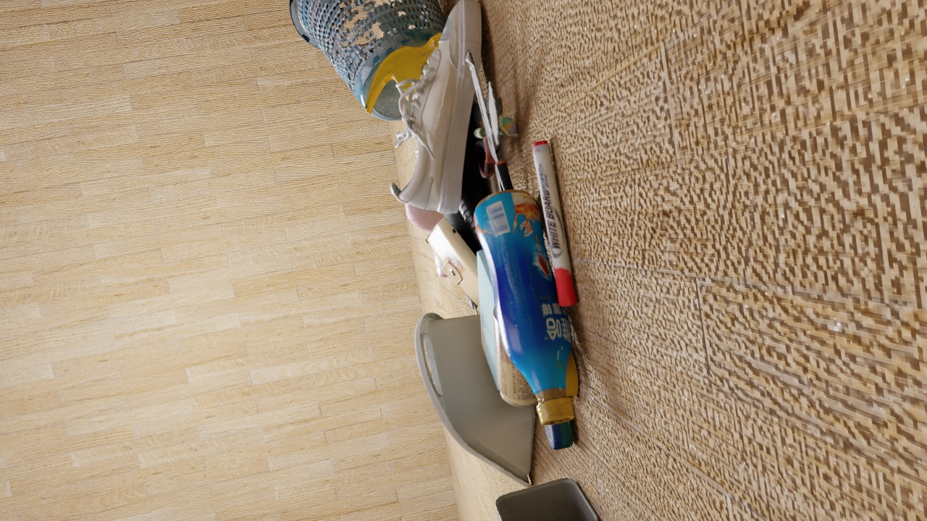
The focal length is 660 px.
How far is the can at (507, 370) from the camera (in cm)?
71.2
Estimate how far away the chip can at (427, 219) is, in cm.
110.2
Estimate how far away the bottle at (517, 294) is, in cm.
61.4
